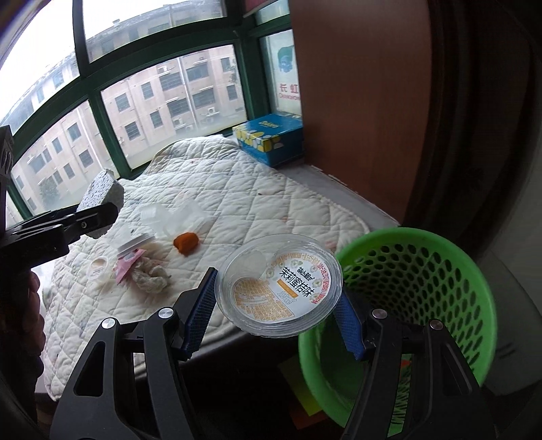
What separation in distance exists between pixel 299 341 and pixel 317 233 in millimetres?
195

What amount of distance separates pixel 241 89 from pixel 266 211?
26.11 inches

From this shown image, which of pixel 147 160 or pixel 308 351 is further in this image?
pixel 147 160

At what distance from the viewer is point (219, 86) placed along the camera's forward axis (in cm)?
72.0

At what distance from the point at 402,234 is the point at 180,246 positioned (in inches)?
14.16

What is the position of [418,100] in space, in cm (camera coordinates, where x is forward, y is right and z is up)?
(19.2, 19.2, 15.7)

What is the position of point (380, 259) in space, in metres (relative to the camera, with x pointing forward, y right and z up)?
(0.277, 0.160, -0.061)

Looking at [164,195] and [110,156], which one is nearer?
[164,195]

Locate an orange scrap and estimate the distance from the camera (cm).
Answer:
(185, 242), 35.2 cm

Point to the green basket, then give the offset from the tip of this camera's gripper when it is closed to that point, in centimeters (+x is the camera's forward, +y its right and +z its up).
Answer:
(423, 270), offset (13.2, 23.8, -4.6)

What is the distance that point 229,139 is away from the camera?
26.83 inches

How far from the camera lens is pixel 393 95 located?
222 millimetres

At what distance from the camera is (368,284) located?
315mm

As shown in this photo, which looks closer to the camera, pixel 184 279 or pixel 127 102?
pixel 184 279

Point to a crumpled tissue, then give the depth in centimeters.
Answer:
(150, 276), 28.7 centimeters

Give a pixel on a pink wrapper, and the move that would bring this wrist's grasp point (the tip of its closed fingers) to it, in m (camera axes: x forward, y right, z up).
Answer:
(124,267), offset (0.145, -0.245, -0.043)

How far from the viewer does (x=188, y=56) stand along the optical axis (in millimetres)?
570

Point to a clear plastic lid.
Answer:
[279, 286]

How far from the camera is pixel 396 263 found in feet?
0.922

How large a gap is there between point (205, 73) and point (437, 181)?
84.6 centimetres

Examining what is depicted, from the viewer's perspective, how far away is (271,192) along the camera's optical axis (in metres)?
0.448

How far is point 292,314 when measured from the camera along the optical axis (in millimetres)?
91
